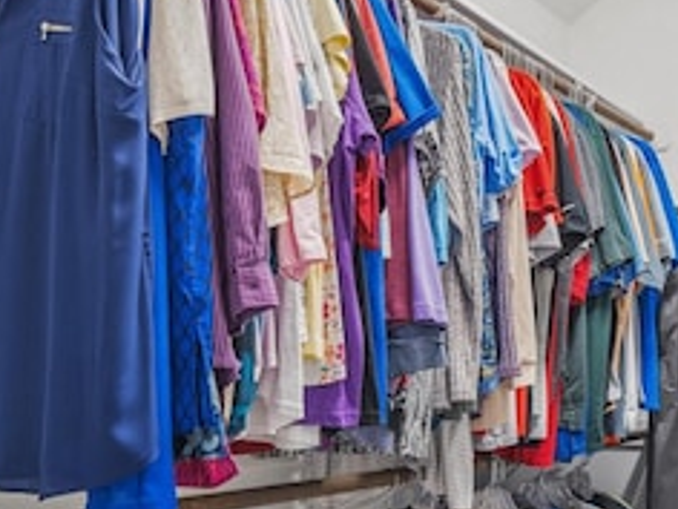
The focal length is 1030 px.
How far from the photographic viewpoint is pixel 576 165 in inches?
92.4

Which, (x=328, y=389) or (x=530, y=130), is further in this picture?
(x=530, y=130)

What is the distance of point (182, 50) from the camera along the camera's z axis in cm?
135

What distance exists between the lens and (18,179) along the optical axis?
131 cm

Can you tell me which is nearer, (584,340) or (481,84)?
(481,84)

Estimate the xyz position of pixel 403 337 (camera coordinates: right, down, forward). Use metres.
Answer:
(0.11, 0.14, 1.77)

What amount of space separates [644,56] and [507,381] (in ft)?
6.22

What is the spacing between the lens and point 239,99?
56.3 inches

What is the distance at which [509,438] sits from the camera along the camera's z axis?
2.11 meters

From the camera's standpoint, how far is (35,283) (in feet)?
4.24

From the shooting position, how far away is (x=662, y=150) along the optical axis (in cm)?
346

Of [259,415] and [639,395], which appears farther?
[639,395]

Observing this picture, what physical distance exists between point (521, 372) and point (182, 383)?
3.00 ft

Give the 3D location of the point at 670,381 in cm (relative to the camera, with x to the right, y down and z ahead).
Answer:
(96, 36, 286)

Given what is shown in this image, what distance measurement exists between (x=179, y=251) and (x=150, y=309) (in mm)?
112

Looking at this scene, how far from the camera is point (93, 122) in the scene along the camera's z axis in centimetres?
127

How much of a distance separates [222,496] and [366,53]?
802 mm

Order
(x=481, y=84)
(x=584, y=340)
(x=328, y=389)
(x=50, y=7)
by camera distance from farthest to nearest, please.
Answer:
1. (x=584, y=340)
2. (x=481, y=84)
3. (x=328, y=389)
4. (x=50, y=7)

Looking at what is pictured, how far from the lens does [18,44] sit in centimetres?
135

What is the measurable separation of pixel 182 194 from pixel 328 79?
0.37 meters

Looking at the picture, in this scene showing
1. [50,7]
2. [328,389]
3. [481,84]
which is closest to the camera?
[50,7]

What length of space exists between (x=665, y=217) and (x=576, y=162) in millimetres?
585

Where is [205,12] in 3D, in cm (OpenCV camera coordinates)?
(-17, -31, 145)
